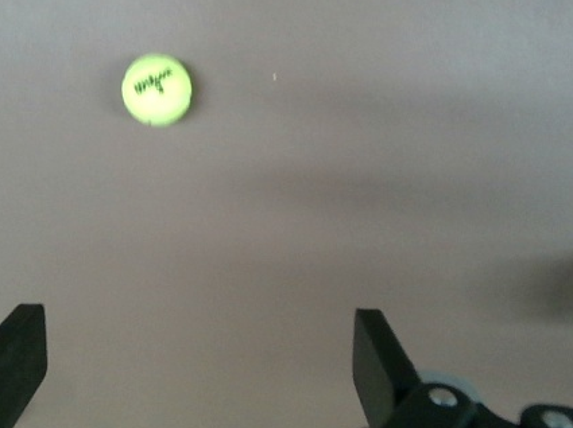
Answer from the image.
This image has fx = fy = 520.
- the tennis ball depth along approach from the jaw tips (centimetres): 34.1
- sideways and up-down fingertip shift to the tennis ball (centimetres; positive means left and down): [6.4, -8.4]
